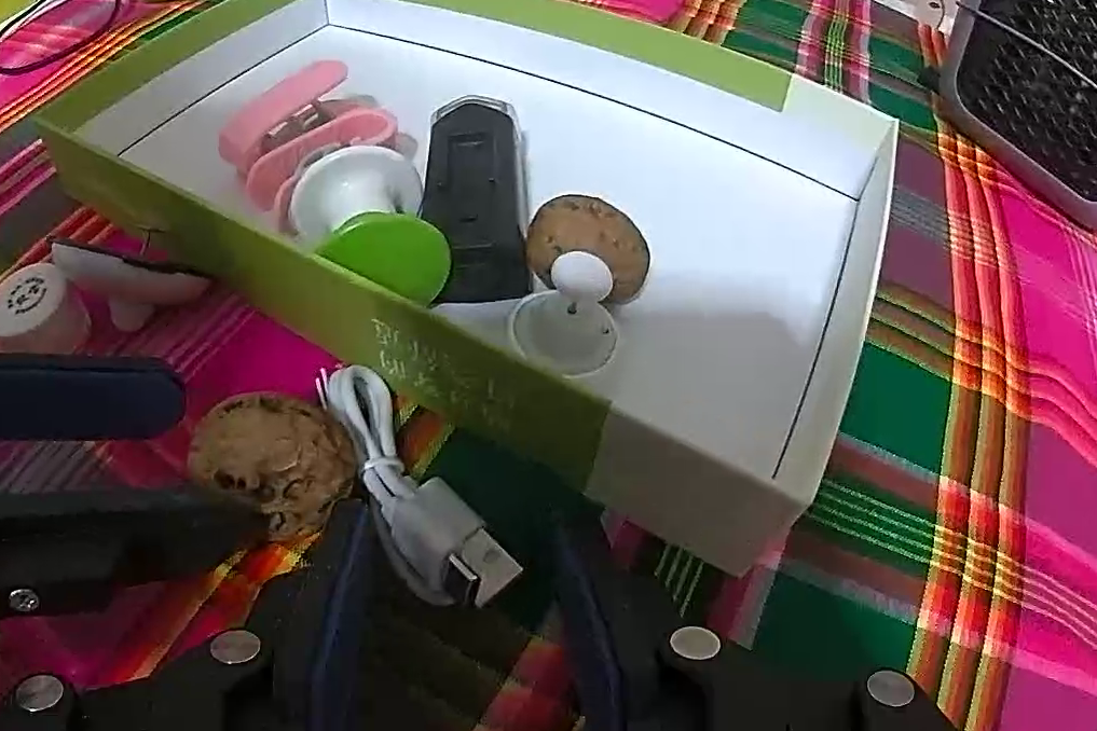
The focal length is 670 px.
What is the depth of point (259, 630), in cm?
8.1
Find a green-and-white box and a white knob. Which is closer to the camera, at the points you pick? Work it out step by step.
Green-and-white box: pixel (751, 176), depth ≈ 19.8 cm
White knob: pixel (583, 278), depth ≈ 12.7 cm
Compare the depths: 12.7 < 19.8
Closer: white knob
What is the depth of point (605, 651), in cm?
7.8
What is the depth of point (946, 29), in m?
0.327
